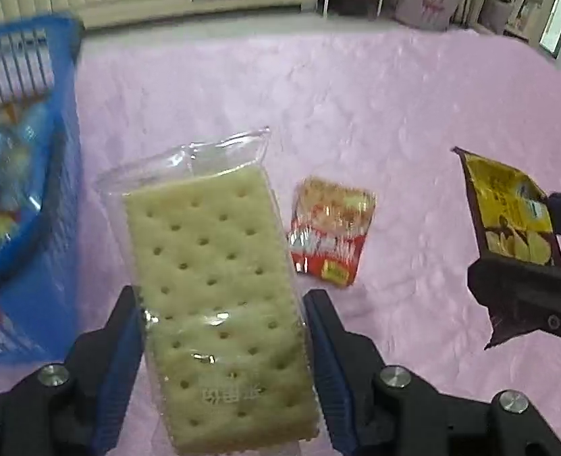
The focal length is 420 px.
Query: Is the separation between point column 499, row 288 and the camera under 8 centimetres? Reply YES or NO.
Result: NO
Query: What's the depth of point column 395, row 398 in this frame? [cm] Reply in plain English.
Result: 7.9 centimetres from the camera.
Query: How much distance separates the camera from point column 144, row 217? [cm] Reply in plain English.
Result: 11.9 centimetres.
